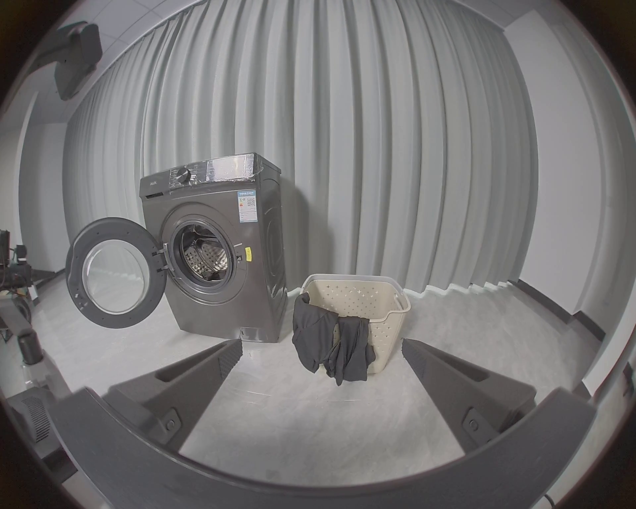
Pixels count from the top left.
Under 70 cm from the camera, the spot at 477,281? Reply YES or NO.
NO.

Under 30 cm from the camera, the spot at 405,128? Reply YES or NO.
NO.

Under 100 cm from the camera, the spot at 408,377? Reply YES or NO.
YES.

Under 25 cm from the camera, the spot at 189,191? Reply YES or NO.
NO.

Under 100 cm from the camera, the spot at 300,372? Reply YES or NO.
YES.

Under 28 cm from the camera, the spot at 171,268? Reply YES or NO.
NO.

